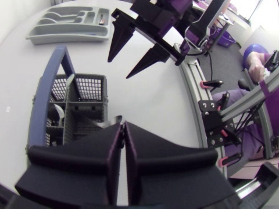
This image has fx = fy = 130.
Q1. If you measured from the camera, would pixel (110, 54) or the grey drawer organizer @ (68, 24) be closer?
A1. pixel (110, 54)

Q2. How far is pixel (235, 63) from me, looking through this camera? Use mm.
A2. 2141

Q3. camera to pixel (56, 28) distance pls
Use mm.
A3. 405

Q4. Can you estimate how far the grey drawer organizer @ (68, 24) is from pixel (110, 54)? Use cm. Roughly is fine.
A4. 37

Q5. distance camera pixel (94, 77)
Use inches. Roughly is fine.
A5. 10

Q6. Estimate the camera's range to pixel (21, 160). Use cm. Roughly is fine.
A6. 23

